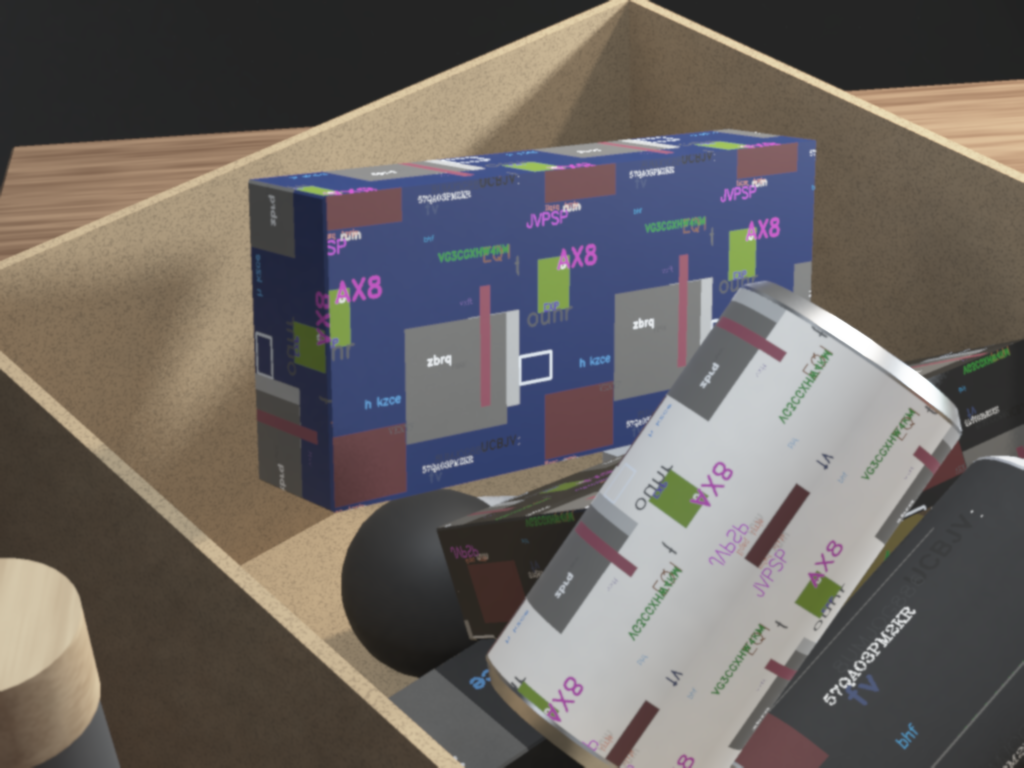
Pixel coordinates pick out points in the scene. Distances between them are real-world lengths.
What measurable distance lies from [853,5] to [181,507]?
96.62 inches

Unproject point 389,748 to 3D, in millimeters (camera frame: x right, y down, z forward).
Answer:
(-29, 86, 457)

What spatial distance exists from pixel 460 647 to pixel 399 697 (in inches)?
1.21

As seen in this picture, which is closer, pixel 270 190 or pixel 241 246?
pixel 270 190

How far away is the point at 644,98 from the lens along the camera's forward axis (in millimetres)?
763

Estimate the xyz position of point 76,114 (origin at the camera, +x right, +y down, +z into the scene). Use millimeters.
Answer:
(-633, -392, 2814)

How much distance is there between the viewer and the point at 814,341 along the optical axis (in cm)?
45.7

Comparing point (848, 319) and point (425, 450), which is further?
point (848, 319)

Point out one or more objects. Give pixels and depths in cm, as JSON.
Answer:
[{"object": "box", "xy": [502, 302], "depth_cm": 53.9}]

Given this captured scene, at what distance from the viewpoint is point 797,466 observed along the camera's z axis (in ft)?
1.493

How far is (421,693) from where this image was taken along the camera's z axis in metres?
0.634

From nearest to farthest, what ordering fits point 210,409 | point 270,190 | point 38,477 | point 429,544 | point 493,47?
point 270,190
point 38,477
point 429,544
point 210,409
point 493,47

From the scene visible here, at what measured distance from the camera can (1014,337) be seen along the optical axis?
25.98 inches

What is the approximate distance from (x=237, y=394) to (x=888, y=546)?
0.779ft

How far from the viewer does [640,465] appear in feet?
1.554

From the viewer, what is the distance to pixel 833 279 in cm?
72.0

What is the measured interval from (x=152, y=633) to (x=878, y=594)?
0.208 meters

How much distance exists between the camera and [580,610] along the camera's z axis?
46.5 centimetres
